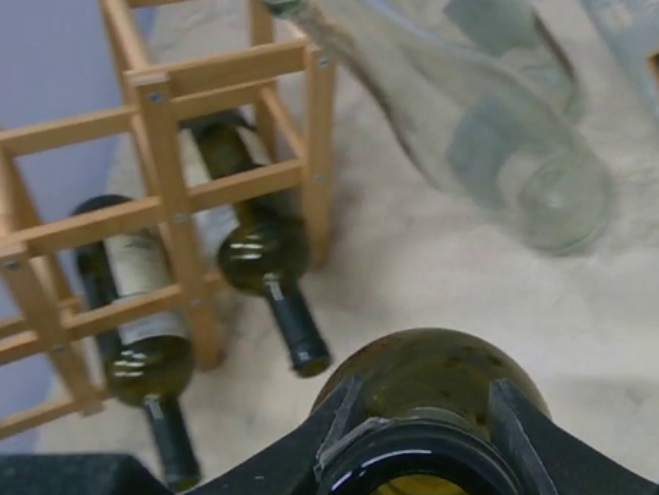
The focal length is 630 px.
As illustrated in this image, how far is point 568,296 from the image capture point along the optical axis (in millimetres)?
422

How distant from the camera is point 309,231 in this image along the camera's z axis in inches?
20.81

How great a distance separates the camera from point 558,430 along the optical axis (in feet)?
0.315

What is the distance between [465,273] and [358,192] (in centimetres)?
14.0

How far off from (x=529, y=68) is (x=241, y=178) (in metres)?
0.220

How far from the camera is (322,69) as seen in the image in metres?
0.411

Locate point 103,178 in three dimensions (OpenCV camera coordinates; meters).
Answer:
(-0.294, -0.093, 0.889)

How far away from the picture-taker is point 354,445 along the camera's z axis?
0.314ft

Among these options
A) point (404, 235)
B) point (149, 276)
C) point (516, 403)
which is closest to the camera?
point (516, 403)

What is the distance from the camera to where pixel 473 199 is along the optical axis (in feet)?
1.121

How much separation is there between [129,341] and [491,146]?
361mm

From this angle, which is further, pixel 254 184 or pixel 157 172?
pixel 254 184

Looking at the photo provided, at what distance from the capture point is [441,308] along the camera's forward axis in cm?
48.8

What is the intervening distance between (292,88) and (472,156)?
1.108 feet

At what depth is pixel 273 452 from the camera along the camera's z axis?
0.312ft

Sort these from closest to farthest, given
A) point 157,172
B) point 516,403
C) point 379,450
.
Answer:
point 379,450
point 516,403
point 157,172

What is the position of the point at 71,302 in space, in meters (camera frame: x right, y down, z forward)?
(-0.221, 0.047, 0.591)

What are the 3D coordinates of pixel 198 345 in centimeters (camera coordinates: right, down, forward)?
(-11.4, 8.8, 59.1)

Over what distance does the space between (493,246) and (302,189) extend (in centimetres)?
15.5

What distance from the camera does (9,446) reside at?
2.747 ft

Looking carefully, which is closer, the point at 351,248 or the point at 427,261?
the point at 427,261

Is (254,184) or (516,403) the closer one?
(516,403)

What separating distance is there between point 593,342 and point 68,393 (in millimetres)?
428
